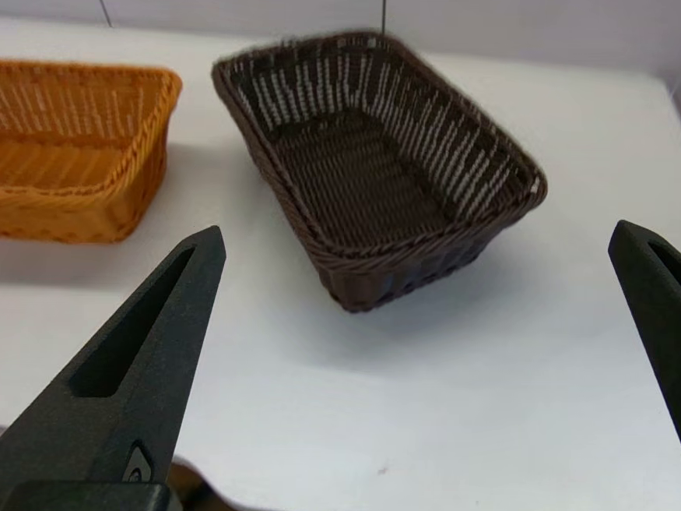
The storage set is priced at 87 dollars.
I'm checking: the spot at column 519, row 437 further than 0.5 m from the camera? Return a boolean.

false

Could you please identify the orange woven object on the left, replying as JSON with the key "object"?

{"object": "basket"}

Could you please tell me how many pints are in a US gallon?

There are 8 US pints in a US gallon.

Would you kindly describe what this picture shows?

Two woven baskets, one dark brown and one orange, sit on a white surface, seen between the black jaws of a gripper.

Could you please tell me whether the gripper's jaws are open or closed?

Open

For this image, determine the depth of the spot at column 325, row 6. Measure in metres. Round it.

approx. 0.70 m

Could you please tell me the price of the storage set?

87 dollars

